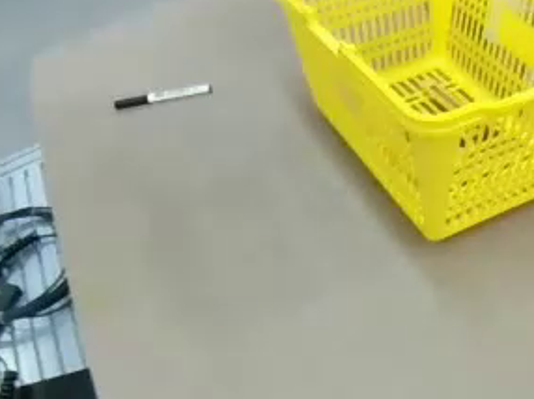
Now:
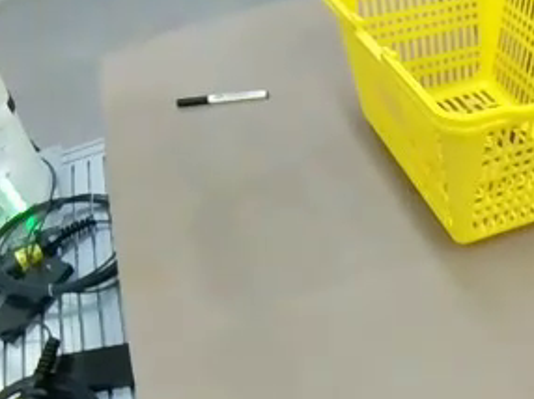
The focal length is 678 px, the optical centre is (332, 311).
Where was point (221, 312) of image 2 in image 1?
[187, 336]
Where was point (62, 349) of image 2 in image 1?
[20, 381]
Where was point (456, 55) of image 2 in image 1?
[407, 34]
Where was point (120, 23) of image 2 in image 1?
[43, 12]
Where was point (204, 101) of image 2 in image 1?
[143, 101]
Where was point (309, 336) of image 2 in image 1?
[283, 356]
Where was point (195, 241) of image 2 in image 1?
[150, 259]
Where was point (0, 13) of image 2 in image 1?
out of view
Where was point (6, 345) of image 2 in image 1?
out of view
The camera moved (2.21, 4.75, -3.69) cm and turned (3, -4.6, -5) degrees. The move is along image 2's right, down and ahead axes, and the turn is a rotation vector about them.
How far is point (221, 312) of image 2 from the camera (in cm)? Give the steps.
In image 1: (187, 336)
Lens distortion: small
Corrected for the turn = (187, 336) rotated by (-3, 4.6, 5) degrees = (240, 361)
Disparity in y = 361 - 312 = 49 px
Pixels from centre = 361 - 311 = 50 px
Depth = (focal length × move down - pixels from centre × move ahead) / disparity = (678 × 4.75 - 50 × (-3.69)) / 49 = (3220.5 - (-184.5)) / 49 = 3405 / 49 = 69.5 cm
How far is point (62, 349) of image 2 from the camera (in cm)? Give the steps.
In image 1: (20, 381)
Lens distortion: too large to triangulate
Depth by eye ≈ 87.2 cm
